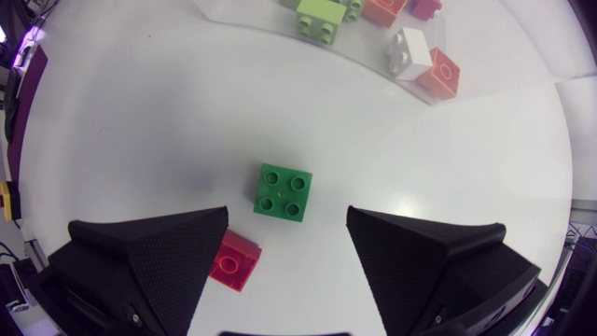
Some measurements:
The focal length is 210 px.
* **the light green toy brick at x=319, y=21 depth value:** 5 inches
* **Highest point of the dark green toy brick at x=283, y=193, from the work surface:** 1 inch
